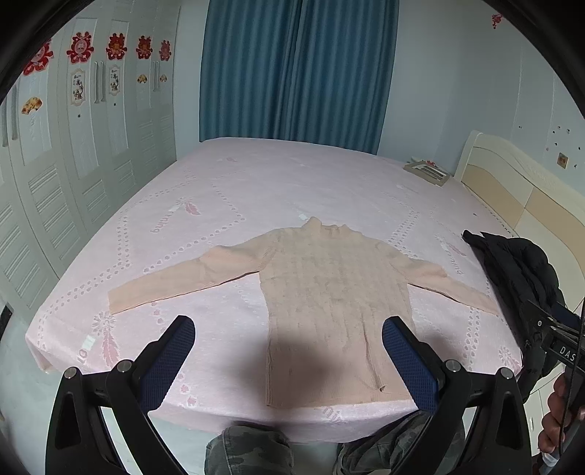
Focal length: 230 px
How far back from the lens is the spot at pixel [438, 387]? (in m) Number only. 0.06
Could you estimate how far the spot at pixel [450, 350] is from the camera? (in m) Number only. 0.38
At what distance from the camera does the spot at pixel [114, 189] appear? (in m) Number only. 1.28
What's the distance from my viewpoint to the spot at pixel [188, 111]? (in m) Number only. 1.86
Tell me which of the spot at pixel [382, 225] and the spot at pixel [434, 124] is more distant from the lens. spot at pixel [434, 124]
Distance of the spot at pixel [114, 189] relative to the spot at pixel [188, 111]? (in m) Number only. 1.20
Along the viewing direction, how far away is the spot at pixel [419, 82]? (in m) Number only. 1.49
